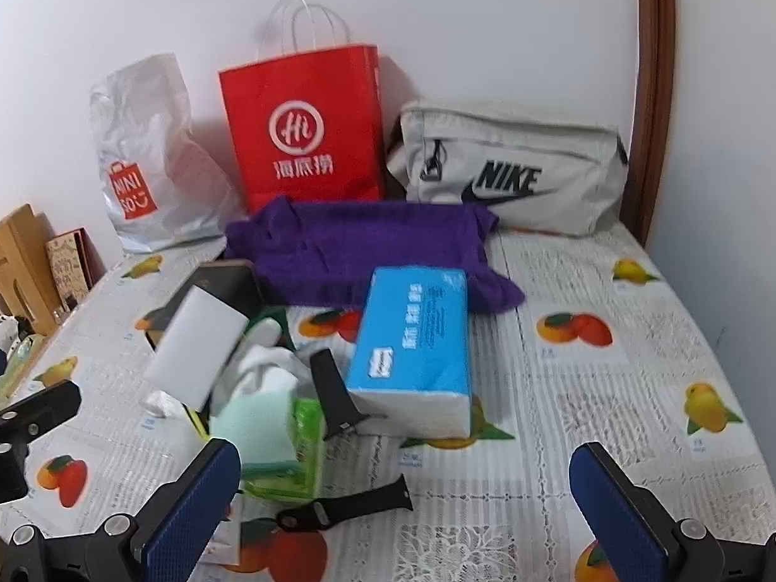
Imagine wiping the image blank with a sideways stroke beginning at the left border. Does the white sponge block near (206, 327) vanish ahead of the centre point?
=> yes
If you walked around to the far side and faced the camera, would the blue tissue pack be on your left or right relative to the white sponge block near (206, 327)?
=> left
